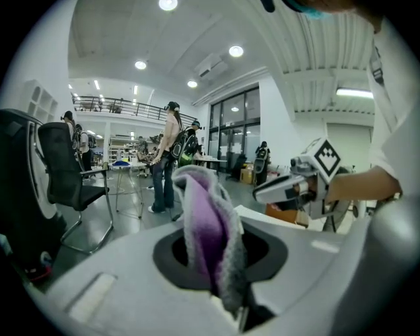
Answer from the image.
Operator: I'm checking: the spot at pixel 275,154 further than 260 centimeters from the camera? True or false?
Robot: true
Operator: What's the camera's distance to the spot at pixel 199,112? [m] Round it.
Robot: 6.38 meters
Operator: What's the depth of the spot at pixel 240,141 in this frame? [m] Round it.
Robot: 4.74 meters
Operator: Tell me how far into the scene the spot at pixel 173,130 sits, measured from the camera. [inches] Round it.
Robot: 48 inches
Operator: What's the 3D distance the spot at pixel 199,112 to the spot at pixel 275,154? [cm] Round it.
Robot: 557 centimeters
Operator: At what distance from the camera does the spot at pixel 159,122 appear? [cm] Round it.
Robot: 497 centimeters
